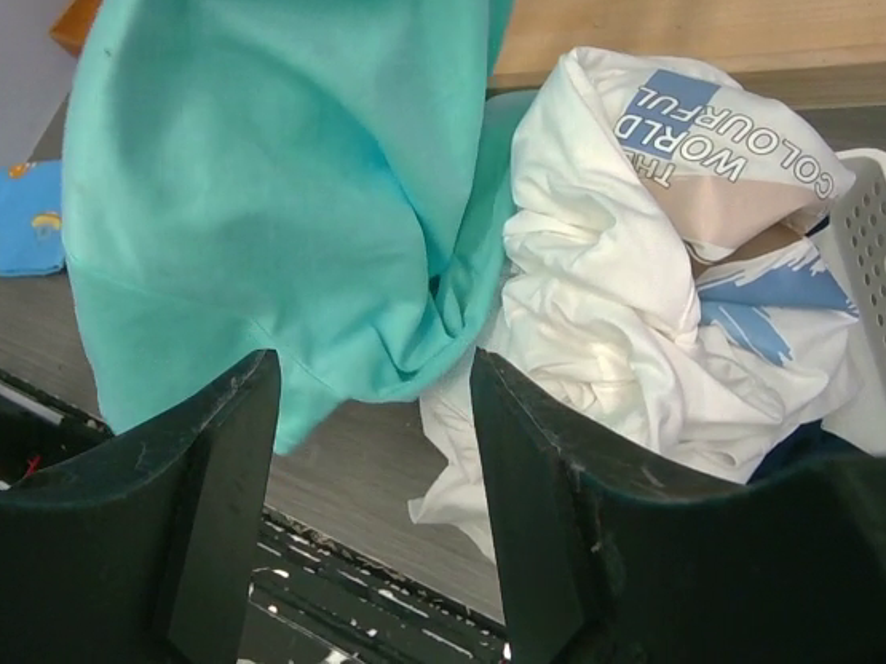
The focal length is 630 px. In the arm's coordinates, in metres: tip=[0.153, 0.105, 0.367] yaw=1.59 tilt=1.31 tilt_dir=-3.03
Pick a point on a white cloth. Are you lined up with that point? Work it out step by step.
White cloth: at (599, 321)
Going straight down, the gripper lands at: (542, 501)
Error right in the picture ≈ 0.054 m
Error up in the picture ≈ 0.060 m
Picture right, in the arm's axes = (cos(yaw), sin(yaw)) = (cos(1.59), sin(1.59)) = (-0.019, 1.000)
Picture up, in the arm's axes = (-sin(yaw), cos(yaw)) = (-1.000, -0.019)
Move = error right × picture right + error up × picture up = 0.054 × (-0.019, 1.000) + 0.060 × (-1.000, -0.019) = (-0.061, 0.053) m
Target = tip + move = (0.153, 0.105) + (-0.061, 0.053) = (0.092, 0.158) m
Length of the move = √((-0.061)² + 0.053²) = 0.081 m
Lined up (within 0.02 m)? 0.081 ≥ 0.02, so no
